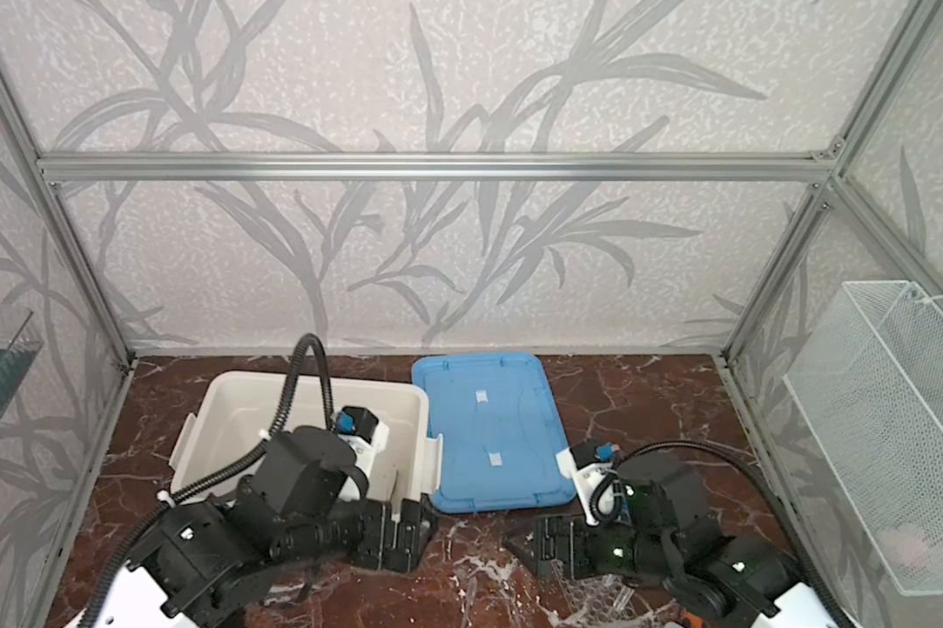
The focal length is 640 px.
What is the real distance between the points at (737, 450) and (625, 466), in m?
0.594
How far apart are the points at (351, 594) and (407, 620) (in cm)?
9.2
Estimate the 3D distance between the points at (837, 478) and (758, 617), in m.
0.417
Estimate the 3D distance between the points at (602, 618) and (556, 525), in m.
0.275
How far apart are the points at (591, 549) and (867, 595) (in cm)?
56.5
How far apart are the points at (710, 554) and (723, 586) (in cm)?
3.5
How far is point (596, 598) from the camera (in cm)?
91.7
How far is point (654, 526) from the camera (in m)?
0.596
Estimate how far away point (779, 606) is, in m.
0.509
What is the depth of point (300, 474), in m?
0.476
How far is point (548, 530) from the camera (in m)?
0.668
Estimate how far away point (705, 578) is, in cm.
54.3
